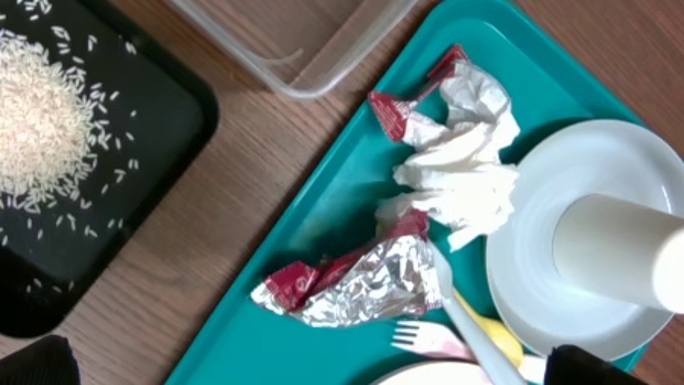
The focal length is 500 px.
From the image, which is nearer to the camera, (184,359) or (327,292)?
(327,292)

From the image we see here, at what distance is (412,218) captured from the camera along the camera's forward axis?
298 mm

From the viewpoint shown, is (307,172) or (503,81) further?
(503,81)

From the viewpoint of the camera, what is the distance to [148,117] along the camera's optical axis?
1.025ft

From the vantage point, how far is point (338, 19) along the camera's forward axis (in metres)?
0.337

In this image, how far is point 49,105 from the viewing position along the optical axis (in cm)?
29.5

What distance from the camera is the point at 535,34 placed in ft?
1.166

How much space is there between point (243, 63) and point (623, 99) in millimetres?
296

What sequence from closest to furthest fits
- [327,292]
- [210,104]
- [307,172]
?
[327,292] < [210,104] < [307,172]

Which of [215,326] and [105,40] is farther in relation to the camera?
[215,326]

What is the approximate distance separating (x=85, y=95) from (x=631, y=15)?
403 mm

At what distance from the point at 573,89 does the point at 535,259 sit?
0.131 meters

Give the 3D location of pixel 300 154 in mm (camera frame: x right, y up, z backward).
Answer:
(-30, 26, -341)

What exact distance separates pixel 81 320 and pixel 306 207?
0.167 metres

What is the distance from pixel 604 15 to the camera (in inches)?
15.23

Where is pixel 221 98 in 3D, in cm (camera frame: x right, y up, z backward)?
(-8.1, 6.3, -32.4)

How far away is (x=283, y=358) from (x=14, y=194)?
0.208m

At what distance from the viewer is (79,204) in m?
0.306

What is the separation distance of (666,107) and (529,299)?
0.191 metres

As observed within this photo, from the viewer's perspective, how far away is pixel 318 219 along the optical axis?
34.7cm

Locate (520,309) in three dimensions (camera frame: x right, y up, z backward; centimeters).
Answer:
(13.5, -8.9, -38.5)

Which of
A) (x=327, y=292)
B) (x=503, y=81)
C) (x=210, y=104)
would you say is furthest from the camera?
(x=503, y=81)

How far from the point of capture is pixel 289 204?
343 mm
